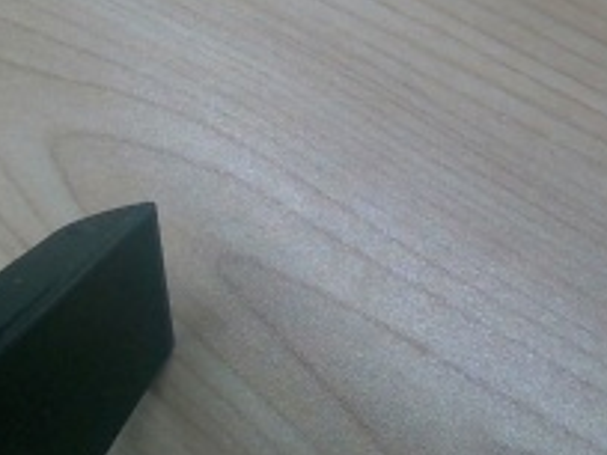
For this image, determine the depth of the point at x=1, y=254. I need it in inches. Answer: approx. 3.8 in
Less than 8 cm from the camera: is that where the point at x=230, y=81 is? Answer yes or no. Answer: no
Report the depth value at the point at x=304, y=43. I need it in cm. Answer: approx. 10.5 cm
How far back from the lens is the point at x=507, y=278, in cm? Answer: approx. 8.3 cm
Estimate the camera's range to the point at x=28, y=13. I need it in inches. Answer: approx. 4.6 in
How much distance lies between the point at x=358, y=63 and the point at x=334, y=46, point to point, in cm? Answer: approx. 0.5 cm
